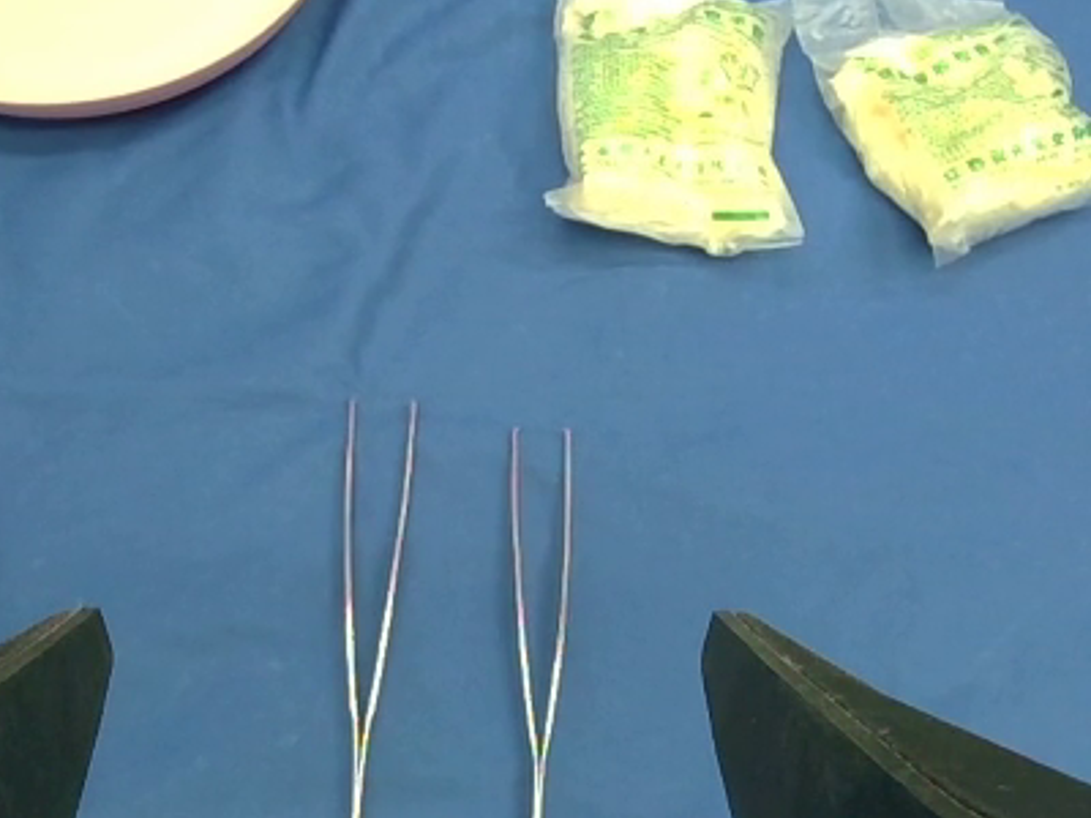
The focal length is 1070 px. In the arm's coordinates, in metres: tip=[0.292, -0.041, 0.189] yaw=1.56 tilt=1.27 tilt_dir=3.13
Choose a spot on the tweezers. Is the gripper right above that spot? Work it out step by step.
Tweezers: at (361, 710)
Spot straight below the gripper: (414, 800)
Gap right in the picture ≈ -0.015 m
Gap up in the picture ≈ 0.025 m
Picture right, in the arm's axes = (cos(yaw), sin(yaw)) = (cos(1.56), sin(1.56)) = (0.011, 1.000)
Picture up, in the arm's axes = (-sin(yaw), cos(yaw)) = (-1.000, 0.011)
Move = gap right × picture right + gap up × picture up = -0.015 × (0.011, 1.000) + 0.025 × (-1.000, 0.011) = (-0.025, -0.015) m
Target = tip + move = (0.292, -0.041) + (-0.025, -0.015) = (0.267, -0.056) m
Distance to move = √((-0.025)² + (-0.015)²) = 0.029 m
Lined up (within 0.02 m)? 0.029 ≥ 0.02, so no
